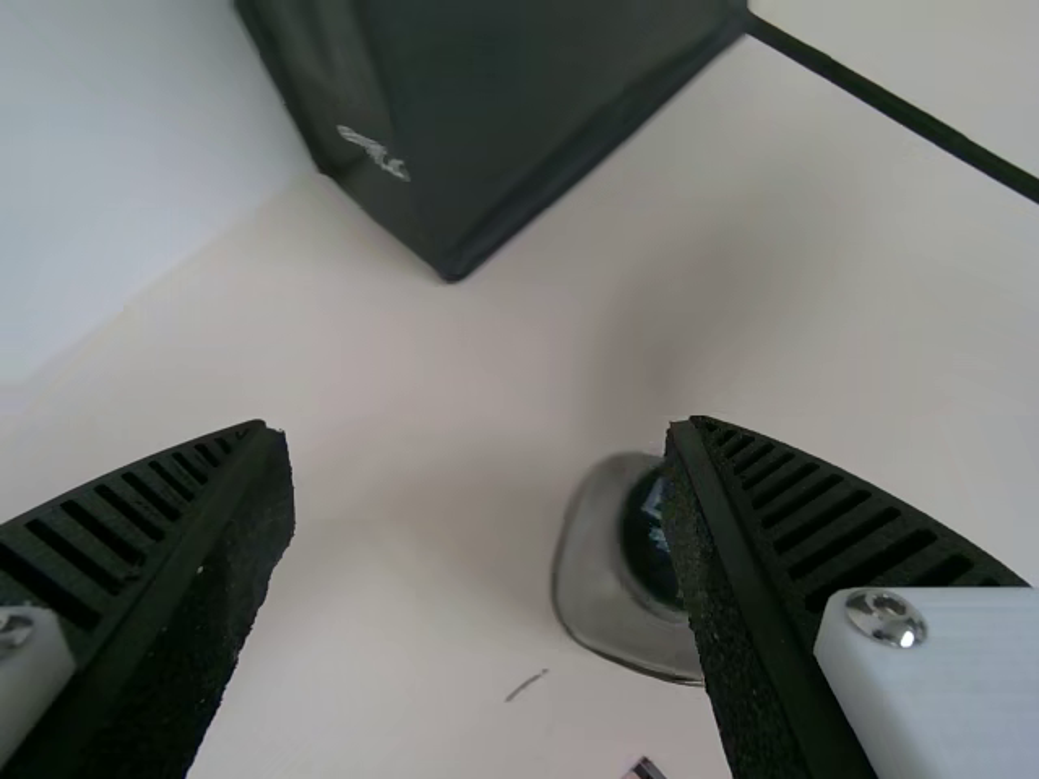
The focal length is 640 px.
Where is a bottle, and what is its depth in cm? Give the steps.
Location: (594, 588)
Opposite edges: (595, 466), (632, 668)
Apparent span = sqrt((632 - 595)**2 + (668 - 466)**2) = 205 px
Physical span ~ 9.6 cm
Distance from the camera = focal length * physical span / apparent span = 640 * 9.6 / 205 = 30.0 cm
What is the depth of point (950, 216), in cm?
36.5
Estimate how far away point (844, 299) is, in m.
0.349
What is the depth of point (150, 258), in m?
0.373
